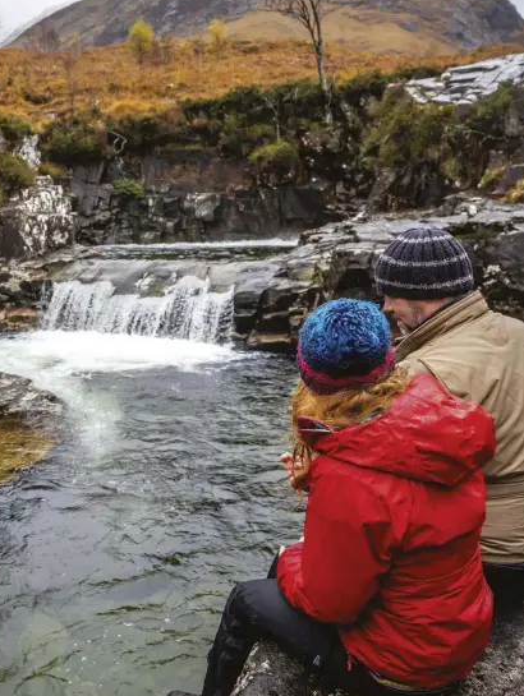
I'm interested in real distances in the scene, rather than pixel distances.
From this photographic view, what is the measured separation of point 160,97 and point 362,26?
5440cm

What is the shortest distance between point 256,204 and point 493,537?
834 inches

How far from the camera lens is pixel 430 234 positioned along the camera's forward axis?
2.70m

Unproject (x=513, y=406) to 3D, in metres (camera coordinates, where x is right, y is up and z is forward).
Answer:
(1.04, -0.23, 2.53)

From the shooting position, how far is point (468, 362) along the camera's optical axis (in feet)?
8.17

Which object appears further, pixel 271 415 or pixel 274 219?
pixel 274 219

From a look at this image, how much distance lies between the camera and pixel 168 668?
4.01m

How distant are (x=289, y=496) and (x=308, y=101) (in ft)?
73.2

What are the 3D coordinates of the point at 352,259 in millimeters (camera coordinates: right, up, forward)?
(1893, 1893, 12191)

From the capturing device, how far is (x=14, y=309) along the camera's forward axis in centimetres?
1517

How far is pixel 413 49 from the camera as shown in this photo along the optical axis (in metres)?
58.3

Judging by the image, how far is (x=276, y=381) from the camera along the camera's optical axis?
10370mm

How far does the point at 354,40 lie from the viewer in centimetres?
6384

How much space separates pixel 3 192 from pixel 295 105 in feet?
44.5

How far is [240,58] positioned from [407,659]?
1890 inches

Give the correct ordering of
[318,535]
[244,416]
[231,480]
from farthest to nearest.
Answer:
[244,416], [231,480], [318,535]

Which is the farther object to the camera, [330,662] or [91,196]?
[91,196]

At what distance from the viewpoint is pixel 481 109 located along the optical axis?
15523 mm

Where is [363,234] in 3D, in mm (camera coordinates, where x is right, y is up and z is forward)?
(2311, 2627, 13126)

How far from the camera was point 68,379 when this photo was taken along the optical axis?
34.2 ft

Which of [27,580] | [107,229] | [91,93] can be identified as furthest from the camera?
[91,93]

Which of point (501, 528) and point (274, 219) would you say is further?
point (274, 219)

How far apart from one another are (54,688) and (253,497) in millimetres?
2859
